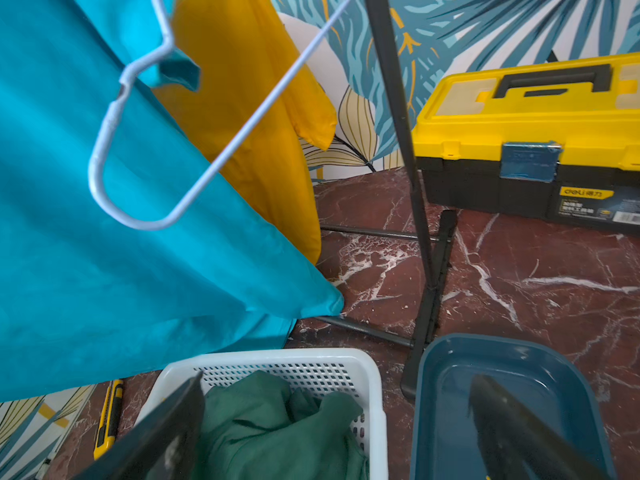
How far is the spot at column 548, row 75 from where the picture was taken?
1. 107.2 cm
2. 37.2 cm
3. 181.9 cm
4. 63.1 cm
2

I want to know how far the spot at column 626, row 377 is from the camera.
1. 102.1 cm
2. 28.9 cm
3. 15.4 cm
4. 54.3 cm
2

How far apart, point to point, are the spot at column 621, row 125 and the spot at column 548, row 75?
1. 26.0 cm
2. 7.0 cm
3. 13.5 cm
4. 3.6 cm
3

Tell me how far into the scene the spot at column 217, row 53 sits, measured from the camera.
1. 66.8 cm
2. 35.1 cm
2

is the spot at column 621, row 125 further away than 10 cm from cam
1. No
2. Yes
2

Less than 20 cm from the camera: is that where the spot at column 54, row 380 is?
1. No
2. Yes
1

